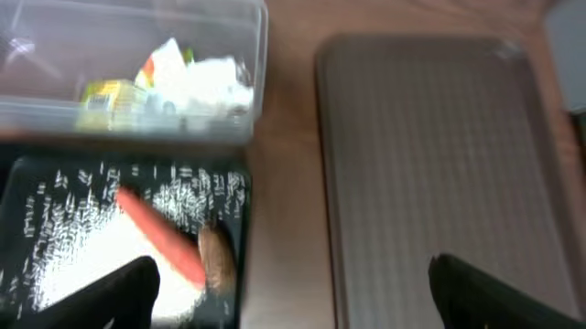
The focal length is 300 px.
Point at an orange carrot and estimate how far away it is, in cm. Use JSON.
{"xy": [161, 232], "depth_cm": 29.7}
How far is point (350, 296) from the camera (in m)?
0.32
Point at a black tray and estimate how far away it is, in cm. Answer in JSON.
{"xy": [18, 197], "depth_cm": 31.1}
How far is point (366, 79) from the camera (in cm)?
38.9
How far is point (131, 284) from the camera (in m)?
0.08
